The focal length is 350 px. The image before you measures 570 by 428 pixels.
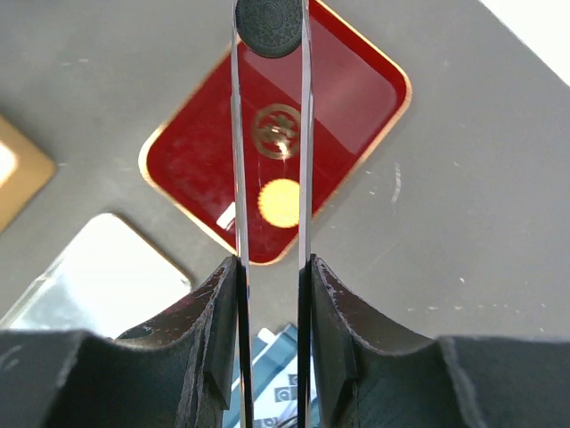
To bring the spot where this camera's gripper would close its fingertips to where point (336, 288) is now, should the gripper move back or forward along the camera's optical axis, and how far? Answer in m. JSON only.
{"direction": "back", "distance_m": 0.043}

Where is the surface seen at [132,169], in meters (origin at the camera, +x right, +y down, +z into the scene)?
(-0.153, -0.047, 0.349)

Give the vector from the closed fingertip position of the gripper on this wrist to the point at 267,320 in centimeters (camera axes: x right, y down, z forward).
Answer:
(-1.4, 8.4, 20.3)

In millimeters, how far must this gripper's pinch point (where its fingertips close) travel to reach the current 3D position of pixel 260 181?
209

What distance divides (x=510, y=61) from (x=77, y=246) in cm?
48.4

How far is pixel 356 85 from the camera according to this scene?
0.353m

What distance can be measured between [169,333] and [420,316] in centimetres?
33.7

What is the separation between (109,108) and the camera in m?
0.348

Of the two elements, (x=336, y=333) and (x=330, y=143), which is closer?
(x=336, y=333)

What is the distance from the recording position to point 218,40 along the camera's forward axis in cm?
35.1

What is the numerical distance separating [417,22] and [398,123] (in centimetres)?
10.7

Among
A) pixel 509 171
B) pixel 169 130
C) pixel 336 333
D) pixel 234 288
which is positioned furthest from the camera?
pixel 509 171

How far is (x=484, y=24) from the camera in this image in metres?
0.360

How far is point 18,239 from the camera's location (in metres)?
0.345

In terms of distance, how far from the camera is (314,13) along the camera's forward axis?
1.135 ft

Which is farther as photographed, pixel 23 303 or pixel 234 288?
pixel 23 303

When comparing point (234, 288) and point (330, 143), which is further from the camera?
point (330, 143)

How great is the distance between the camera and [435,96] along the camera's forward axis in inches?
14.08

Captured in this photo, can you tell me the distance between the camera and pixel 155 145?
1.097ft

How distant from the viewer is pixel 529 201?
1.181 ft

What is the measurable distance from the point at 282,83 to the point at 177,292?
0.769 ft

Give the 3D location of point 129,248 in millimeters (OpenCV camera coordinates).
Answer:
(-155, 31, 348)

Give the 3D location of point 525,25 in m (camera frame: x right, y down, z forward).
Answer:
(0.251, -0.200, 0.360)

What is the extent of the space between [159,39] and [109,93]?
0.074 metres

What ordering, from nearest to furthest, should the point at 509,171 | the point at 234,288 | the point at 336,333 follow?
the point at 336,333 < the point at 234,288 < the point at 509,171

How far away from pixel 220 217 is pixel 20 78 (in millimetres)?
244

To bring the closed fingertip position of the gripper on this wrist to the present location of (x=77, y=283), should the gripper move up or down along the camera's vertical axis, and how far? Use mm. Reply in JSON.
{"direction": "down", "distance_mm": 47}
